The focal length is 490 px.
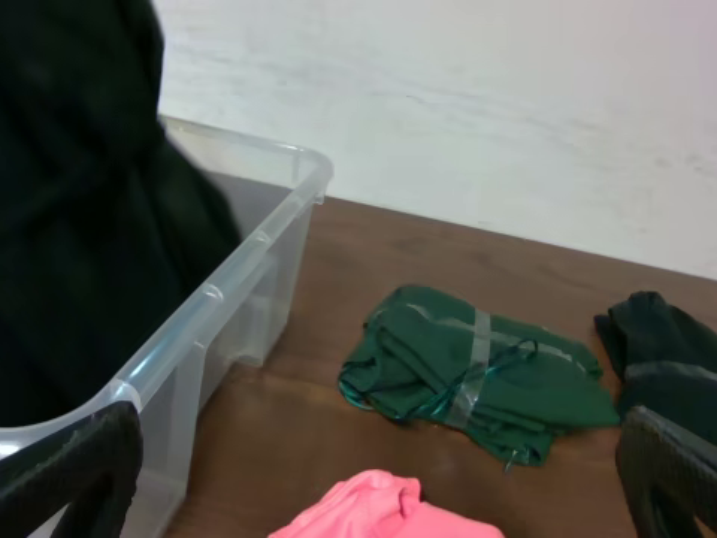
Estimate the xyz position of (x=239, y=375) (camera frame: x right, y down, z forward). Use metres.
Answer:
(-0.082, 0.074, 0.340)

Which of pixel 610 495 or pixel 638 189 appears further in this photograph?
pixel 638 189

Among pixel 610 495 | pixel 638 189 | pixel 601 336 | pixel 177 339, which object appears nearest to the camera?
pixel 177 339

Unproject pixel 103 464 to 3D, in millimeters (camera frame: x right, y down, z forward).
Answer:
(-44, 34, 86)

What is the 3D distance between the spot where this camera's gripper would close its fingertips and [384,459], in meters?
0.220

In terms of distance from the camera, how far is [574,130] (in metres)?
0.543

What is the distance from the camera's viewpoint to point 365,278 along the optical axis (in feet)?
1.556

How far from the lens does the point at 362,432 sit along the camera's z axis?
0.313 metres

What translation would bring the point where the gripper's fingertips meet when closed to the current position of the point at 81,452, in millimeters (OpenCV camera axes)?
(-48, -5, -15)

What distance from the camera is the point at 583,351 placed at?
1.173ft

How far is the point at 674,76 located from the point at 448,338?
0.410 metres

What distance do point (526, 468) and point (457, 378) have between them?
0.243 feet

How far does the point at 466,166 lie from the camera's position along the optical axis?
1.907ft

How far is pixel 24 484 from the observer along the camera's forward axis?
68mm

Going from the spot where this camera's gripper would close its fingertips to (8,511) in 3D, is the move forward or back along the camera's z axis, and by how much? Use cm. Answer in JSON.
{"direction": "back", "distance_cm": 2.9}

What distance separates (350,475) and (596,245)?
1.541 feet

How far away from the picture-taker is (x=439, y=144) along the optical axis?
0.573 meters

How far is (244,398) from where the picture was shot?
0.323 metres

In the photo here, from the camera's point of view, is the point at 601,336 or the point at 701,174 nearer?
the point at 601,336

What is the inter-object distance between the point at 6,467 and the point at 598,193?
619 mm

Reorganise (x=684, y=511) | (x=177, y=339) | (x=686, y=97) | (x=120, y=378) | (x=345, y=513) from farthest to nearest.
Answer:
(x=686, y=97), (x=345, y=513), (x=177, y=339), (x=120, y=378), (x=684, y=511)

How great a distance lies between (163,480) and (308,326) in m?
0.177

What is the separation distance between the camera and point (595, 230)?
596 mm

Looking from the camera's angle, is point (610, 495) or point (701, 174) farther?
point (701, 174)

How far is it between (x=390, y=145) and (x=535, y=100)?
0.564 feet

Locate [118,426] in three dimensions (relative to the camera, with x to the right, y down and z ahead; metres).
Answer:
(-0.044, 0.029, 0.090)

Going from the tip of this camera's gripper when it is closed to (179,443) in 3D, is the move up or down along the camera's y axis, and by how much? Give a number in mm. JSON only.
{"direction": "down", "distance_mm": 49}
